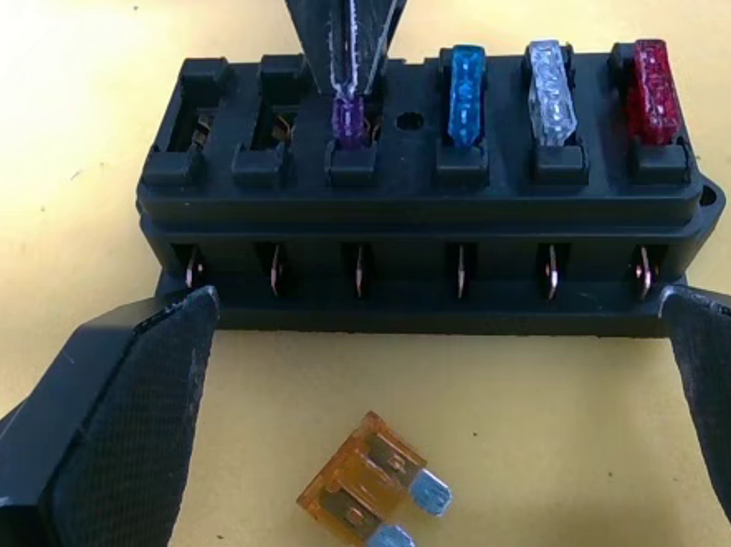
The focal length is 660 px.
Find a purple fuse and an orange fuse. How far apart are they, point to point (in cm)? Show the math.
Purple fuse: pixel (346, 116), depth ≈ 10.2 cm
Orange fuse: pixel (372, 489), depth ≈ 10.3 cm
Gap across the image ≈ 5.9 cm
Depth gap = 10.3 - 10.2 = 0.1 cm
Total distance = √(gap across the image² + depth gap²) = √(5.9² + 0.1²) = 5.9 cm
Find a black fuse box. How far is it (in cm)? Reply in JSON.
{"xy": [427, 217], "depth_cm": 10.3}
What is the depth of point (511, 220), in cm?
10.3
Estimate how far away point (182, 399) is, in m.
0.088
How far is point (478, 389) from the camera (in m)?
0.114
